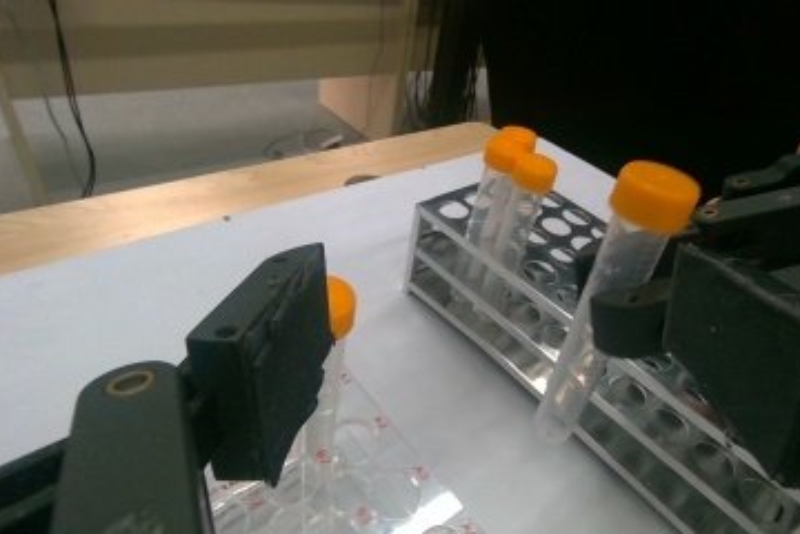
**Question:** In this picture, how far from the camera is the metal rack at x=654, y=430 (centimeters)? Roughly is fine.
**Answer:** approximately 23 centimeters

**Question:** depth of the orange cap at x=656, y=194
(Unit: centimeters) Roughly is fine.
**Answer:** approximately 12 centimeters

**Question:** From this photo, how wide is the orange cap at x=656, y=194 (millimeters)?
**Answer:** approximately 20 millimeters

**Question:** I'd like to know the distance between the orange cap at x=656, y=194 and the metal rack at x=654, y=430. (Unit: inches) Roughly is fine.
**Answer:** approximately 6 inches

